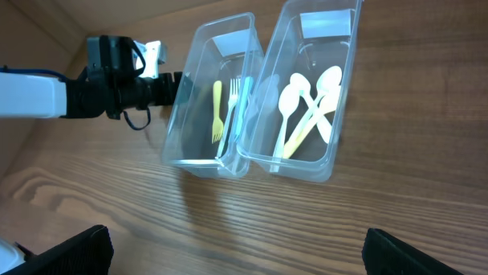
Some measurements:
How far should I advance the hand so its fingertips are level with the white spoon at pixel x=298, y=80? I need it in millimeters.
420 mm.
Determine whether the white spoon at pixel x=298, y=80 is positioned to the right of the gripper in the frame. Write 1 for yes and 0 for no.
1
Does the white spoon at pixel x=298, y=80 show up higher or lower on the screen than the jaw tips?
Higher.
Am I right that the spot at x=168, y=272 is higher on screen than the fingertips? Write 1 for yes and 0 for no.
0.
